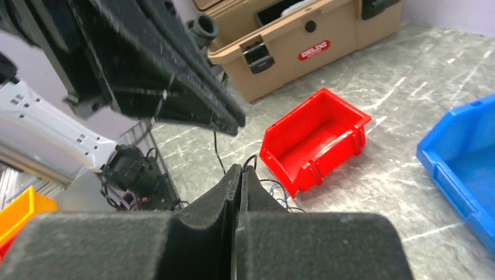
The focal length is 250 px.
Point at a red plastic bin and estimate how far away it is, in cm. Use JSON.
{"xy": [315, 137], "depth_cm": 52.2}
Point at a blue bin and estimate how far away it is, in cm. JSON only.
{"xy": [456, 149], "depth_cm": 37.7}
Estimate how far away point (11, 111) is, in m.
0.390
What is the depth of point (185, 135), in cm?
69.5
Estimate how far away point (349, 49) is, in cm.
60.8
